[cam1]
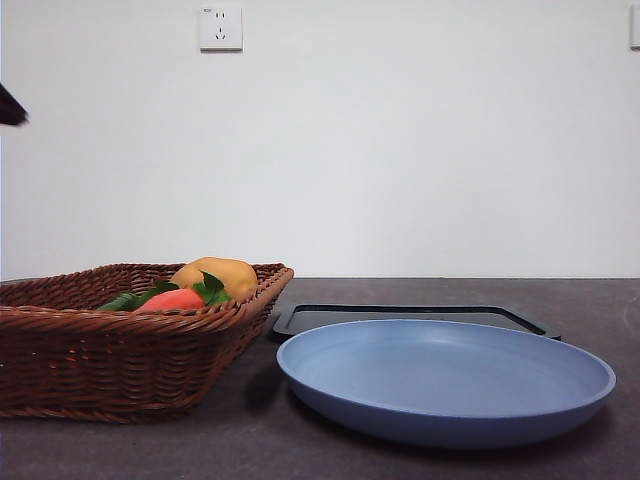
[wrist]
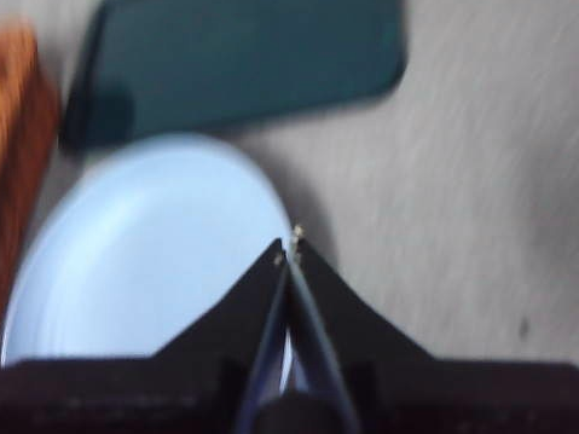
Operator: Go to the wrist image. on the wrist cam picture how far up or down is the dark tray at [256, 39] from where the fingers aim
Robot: 0.8cm up.
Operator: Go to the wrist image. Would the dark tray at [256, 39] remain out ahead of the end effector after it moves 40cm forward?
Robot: No.
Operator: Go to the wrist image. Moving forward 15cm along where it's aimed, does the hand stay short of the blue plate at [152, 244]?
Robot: Yes.
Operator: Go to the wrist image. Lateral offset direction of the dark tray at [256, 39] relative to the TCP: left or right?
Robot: Left.
